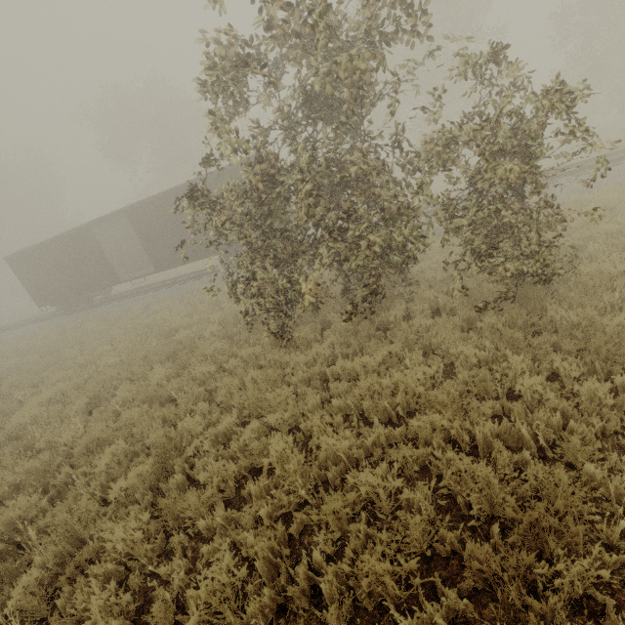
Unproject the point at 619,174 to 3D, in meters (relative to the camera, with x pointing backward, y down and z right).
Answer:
(-11.27, -4.98, 11.08)

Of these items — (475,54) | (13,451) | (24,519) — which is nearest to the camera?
(475,54)

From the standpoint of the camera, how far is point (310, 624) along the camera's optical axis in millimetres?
2955

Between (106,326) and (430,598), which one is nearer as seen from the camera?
(430,598)

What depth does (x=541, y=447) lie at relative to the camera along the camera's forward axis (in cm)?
378

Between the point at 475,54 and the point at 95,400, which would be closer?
the point at 475,54

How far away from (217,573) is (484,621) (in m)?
2.42

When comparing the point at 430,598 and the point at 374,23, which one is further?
the point at 374,23

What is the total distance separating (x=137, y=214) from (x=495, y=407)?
59.8 ft

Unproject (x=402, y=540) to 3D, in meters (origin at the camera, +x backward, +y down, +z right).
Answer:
(-3.03, 2.21, 0.88)

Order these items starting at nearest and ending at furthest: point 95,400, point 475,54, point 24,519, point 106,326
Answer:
point 475,54 → point 24,519 → point 95,400 → point 106,326

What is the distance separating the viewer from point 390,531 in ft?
11.4

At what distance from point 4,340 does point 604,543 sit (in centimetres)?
3076

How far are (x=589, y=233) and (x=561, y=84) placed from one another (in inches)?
195

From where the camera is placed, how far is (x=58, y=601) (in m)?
3.66

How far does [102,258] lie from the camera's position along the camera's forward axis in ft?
60.3

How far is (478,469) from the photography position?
10.7ft

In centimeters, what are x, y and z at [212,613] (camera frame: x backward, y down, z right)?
(-309, 298, -99)

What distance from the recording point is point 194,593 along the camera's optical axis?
9.42 feet

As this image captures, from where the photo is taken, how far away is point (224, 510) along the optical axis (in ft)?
13.7

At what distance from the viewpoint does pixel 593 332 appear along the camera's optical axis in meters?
4.39
